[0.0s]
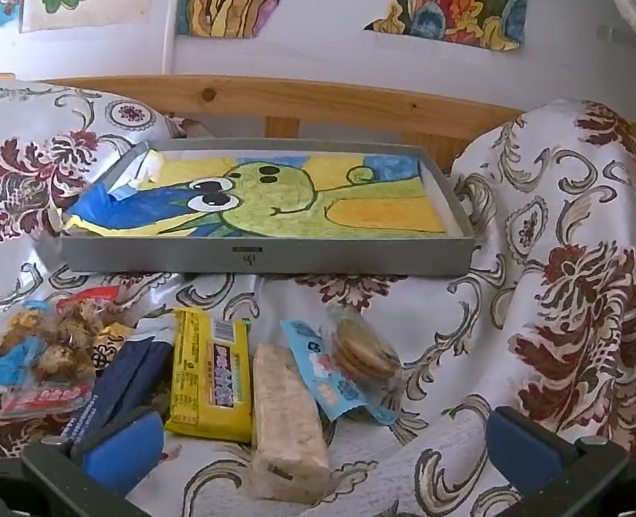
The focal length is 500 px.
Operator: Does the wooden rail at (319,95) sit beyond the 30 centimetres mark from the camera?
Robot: yes
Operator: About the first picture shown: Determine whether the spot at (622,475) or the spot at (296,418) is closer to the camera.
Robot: spot at (622,475)
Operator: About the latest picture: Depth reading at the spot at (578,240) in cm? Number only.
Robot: 35.2
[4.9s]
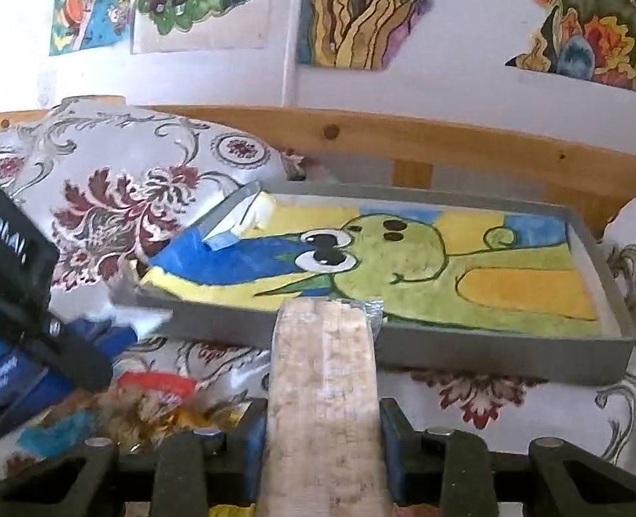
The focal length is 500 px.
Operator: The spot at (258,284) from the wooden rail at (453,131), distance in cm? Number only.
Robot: 30.5
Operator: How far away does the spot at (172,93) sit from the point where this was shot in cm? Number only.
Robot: 75.8
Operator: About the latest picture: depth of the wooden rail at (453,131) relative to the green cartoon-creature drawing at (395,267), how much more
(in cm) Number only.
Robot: 12.7
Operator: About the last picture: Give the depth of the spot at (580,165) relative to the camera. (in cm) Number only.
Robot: 50.9
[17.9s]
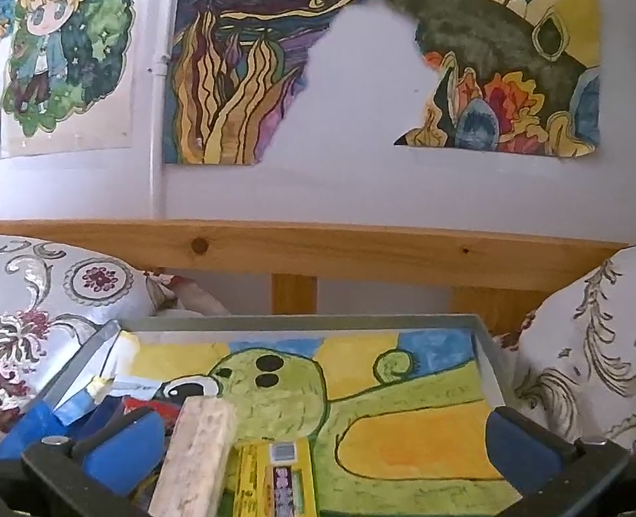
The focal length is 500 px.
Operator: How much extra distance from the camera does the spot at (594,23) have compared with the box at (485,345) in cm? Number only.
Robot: 8.4
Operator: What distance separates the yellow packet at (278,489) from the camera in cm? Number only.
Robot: 27.9
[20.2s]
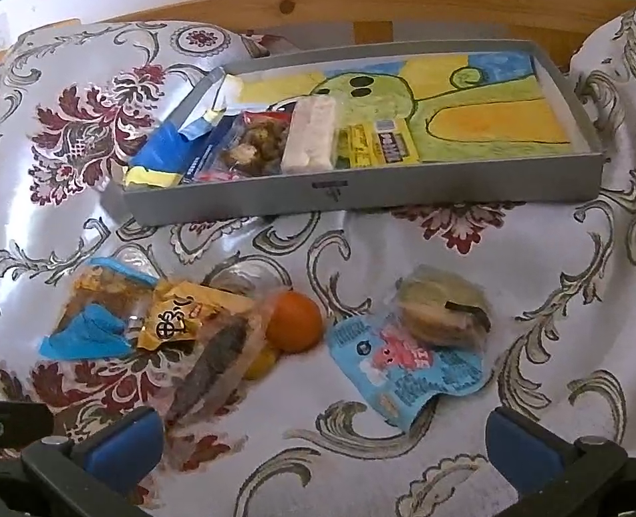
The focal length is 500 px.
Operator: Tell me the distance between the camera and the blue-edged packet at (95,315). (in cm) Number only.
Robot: 30.6
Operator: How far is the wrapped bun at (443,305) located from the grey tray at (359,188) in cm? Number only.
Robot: 10.3
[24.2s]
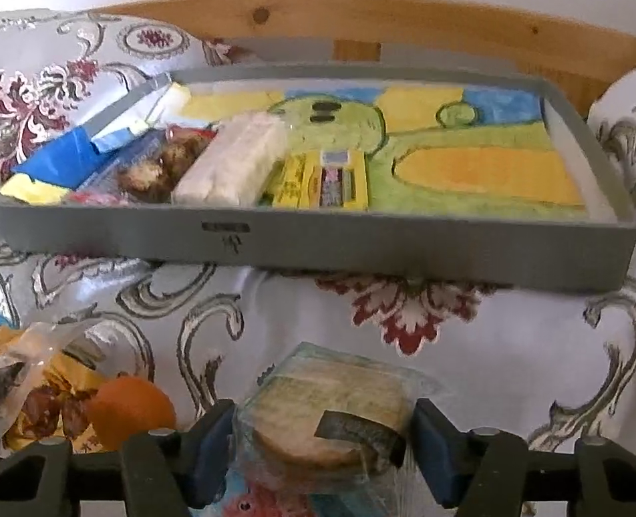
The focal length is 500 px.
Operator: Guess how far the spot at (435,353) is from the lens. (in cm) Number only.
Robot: 19.2
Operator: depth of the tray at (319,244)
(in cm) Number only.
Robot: 21.6
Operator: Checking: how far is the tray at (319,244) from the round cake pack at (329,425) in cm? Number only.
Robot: 10.5
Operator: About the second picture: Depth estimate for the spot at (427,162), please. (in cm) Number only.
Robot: 58.0
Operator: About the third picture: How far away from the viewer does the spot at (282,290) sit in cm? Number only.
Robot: 53.0
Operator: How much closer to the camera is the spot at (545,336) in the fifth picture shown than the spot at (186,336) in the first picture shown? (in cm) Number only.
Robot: 12.6
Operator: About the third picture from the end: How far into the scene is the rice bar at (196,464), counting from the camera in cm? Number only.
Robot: 28.3
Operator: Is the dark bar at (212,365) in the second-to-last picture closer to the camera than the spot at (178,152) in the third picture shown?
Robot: yes
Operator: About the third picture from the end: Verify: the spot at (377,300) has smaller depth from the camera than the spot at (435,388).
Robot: no
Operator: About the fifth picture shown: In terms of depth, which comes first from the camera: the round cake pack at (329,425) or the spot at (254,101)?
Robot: round cake pack at (329,425)
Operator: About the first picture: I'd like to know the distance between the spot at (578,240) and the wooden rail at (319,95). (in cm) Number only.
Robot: 41.2
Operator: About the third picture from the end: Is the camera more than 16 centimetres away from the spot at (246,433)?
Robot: yes
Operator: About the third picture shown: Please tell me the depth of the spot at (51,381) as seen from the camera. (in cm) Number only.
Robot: 37.6
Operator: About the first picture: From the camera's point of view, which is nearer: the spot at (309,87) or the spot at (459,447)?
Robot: spot at (459,447)
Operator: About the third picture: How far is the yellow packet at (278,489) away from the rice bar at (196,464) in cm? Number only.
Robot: 5.3
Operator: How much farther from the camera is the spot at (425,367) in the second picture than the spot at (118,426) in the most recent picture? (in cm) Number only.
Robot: 13.1
